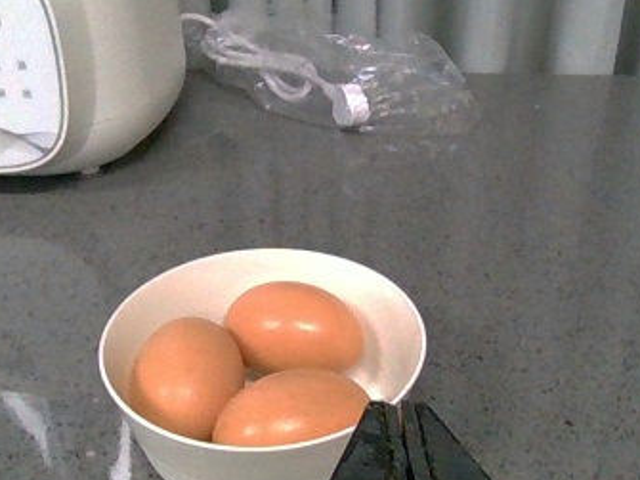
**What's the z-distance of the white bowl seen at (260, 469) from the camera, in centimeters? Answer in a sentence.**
The z-distance from the camera to the white bowl seen at (260, 469) is 24.0 cm.

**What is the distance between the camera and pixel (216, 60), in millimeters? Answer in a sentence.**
Pixel (216, 60) sits 679 mm from the camera.

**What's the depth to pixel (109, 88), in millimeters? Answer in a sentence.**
The z-distance from the camera to pixel (109, 88) is 470 mm.

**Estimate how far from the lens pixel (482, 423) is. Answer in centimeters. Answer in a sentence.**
From the viewpoint of this photo, pixel (482, 423) is 30.8 cm away.

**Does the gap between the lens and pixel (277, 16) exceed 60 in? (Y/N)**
N

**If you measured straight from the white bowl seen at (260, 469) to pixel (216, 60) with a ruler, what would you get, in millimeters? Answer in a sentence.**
The white bowl seen at (260, 469) and pixel (216, 60) are 502 mm apart.

